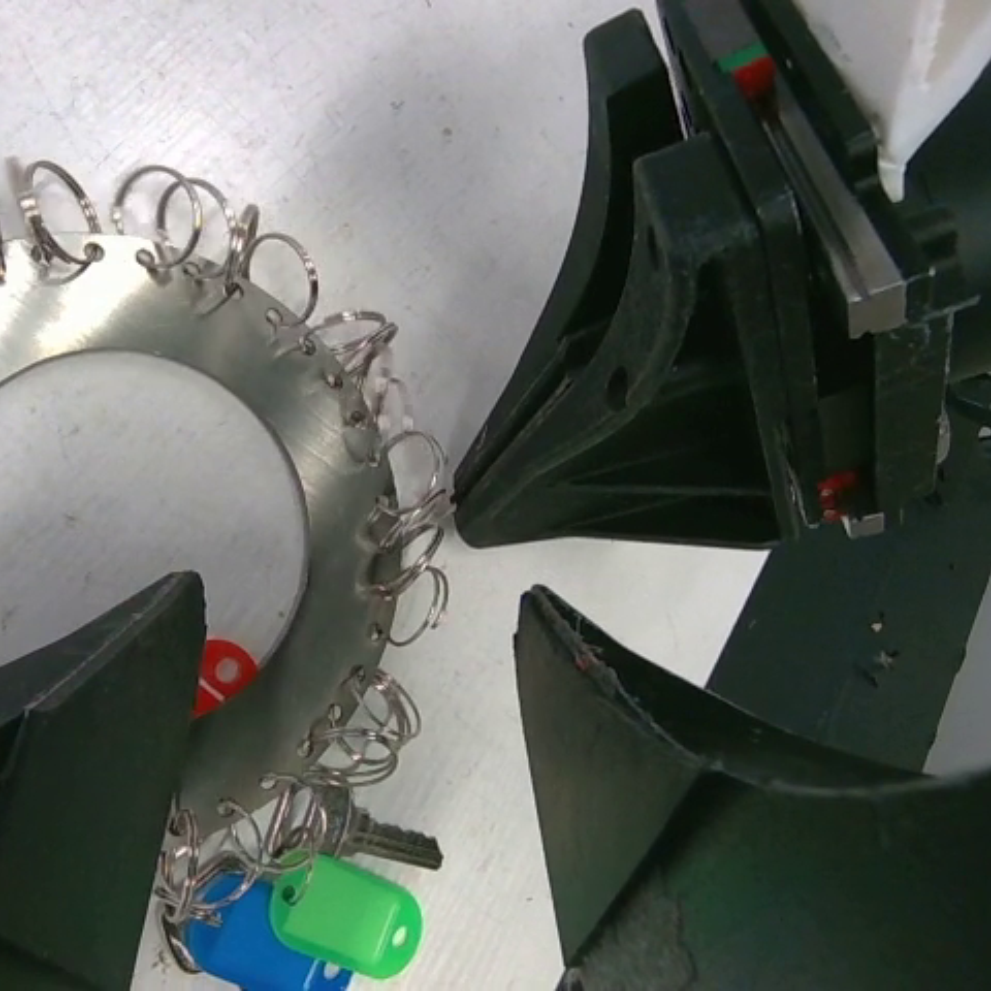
Taken left-right from the claw, the blue key is located 2.8 cm left.
The camera sees the blue key at a depth of 18.6 cm.
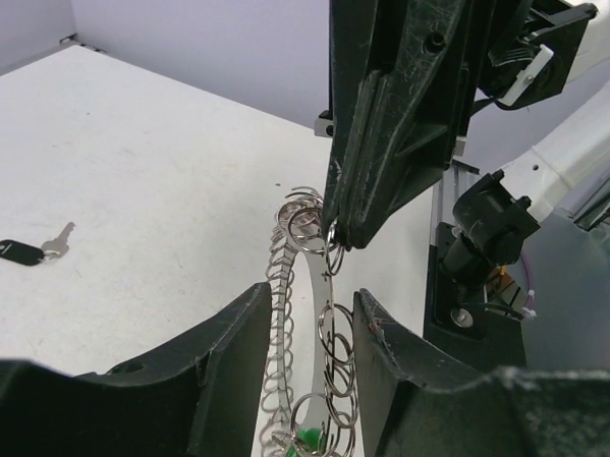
Taken left-right from the claw, the black-tagged key at (21, 253) is located 30.8 cm left.
The camera sees the silver key at (55, 248) at a depth of 42.4 cm.
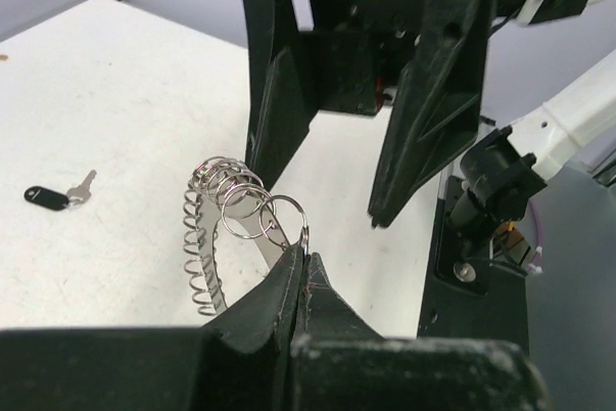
Taken left-right from the claw, the black-tagged key at (38, 195) is located 30.9 cm left.
The camera sees the silver key at (79, 193) at a depth of 46.1 cm.
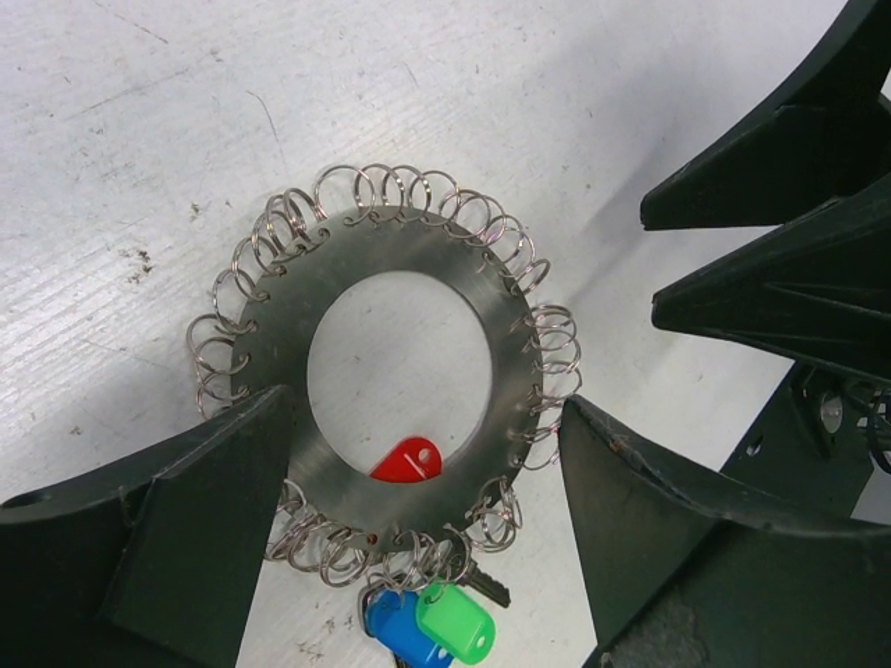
Taken left-right from the claw, the blue key at (391, 622) is located 1.4 cm left.
The camera sees the red key at (415, 459) at a depth of 22.7 cm.
